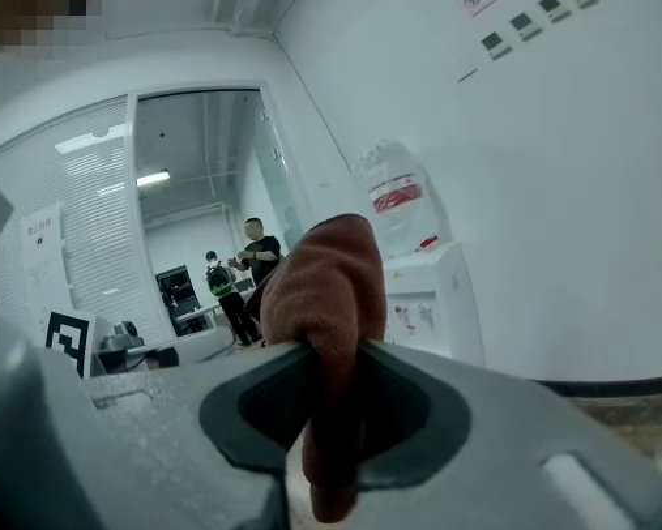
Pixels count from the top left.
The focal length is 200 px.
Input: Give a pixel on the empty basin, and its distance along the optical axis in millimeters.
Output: not in the image
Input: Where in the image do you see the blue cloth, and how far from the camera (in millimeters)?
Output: not in view
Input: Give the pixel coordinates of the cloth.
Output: (323, 280)
